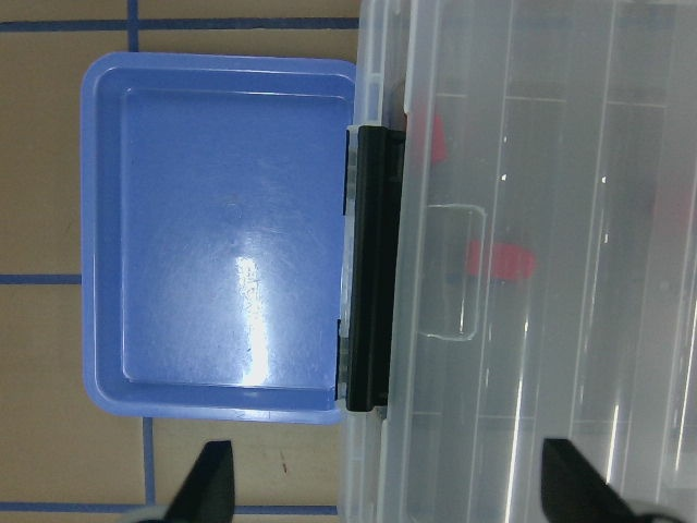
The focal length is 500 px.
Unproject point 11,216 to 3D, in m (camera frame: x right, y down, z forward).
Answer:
(-0.336, -0.044, 0.493)

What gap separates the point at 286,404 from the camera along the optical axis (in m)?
0.489

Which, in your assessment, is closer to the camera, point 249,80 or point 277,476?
point 249,80

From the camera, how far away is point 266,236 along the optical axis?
0.489 metres

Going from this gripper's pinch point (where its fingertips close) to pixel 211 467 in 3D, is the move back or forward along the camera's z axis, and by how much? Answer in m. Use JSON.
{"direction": "back", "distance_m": 0.034}

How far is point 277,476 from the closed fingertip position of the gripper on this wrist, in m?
0.396

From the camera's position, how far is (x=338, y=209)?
0.484 metres

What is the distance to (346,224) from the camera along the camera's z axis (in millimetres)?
325

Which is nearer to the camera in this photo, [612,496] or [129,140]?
[612,496]

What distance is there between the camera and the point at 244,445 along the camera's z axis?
1.667 feet

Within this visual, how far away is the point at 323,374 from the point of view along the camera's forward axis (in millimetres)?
499

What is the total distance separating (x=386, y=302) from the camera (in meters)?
0.324

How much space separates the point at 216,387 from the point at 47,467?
0.197 m

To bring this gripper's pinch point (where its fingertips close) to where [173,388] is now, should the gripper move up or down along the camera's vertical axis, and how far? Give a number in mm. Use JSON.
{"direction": "down", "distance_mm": 68}

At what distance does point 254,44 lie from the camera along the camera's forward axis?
0.476 metres

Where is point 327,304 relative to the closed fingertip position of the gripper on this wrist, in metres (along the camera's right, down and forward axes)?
(-0.037, -0.016, 0.332)

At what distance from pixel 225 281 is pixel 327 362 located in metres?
0.127

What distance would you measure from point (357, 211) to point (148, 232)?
26.7 cm

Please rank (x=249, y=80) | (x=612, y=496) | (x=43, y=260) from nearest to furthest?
(x=612, y=496) < (x=249, y=80) < (x=43, y=260)

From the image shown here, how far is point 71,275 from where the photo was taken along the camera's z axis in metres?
0.496

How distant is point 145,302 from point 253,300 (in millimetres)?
107

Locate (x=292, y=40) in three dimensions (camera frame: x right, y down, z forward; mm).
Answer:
(-57, -208, 475)

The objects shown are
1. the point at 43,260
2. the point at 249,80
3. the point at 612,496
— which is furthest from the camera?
the point at 43,260

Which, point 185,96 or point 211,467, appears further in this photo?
point 185,96

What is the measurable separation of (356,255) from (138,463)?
1.185 feet

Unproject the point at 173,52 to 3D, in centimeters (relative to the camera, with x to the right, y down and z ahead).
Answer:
(-17.0, -19.8, 47.8)

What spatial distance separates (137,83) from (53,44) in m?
0.094
